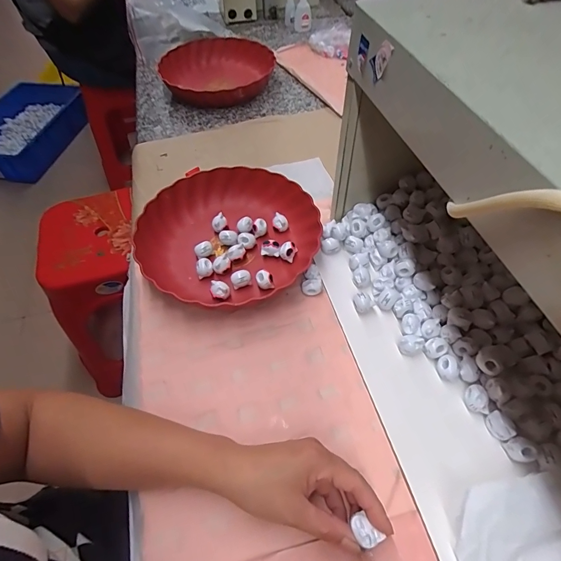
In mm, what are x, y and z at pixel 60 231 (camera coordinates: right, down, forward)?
(-565, -126, 940)

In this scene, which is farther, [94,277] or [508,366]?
[94,277]

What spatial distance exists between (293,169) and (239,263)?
23.7 centimetres

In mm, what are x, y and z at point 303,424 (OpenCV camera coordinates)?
(24, 151, 384)

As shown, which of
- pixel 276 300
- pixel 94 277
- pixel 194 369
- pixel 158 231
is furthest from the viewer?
pixel 94 277

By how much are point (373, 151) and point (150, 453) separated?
404 millimetres

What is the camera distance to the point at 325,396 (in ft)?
1.304

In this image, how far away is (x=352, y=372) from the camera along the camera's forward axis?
1.352 feet

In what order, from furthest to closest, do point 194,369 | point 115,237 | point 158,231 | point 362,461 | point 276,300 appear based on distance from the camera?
point 115,237, point 158,231, point 276,300, point 194,369, point 362,461

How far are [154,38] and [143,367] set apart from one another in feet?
3.106

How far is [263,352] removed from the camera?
431mm

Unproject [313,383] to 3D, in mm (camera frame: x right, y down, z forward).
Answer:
(37, 115, 406)

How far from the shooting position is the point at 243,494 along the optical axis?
29.8 centimetres

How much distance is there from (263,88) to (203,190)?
35.8 cm

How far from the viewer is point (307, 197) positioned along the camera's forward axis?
1.721 feet

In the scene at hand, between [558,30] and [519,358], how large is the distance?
0.310 m

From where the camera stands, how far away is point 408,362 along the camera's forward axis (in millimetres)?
418

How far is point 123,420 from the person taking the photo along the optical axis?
0.334 m

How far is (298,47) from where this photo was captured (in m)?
0.919

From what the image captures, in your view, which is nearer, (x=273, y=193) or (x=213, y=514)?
(x=213, y=514)

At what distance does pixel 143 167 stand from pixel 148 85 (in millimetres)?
316

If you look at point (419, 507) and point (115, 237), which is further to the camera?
point (115, 237)

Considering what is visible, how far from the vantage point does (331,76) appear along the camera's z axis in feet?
3.011
